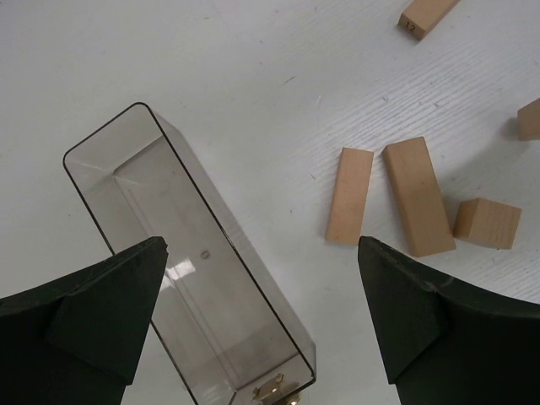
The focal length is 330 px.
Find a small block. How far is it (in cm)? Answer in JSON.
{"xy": [486, 223], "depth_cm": 22.8}
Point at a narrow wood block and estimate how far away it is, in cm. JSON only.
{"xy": [413, 180], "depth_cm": 25.1}
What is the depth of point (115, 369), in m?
0.102
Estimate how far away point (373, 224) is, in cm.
26.6
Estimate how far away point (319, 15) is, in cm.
28.6
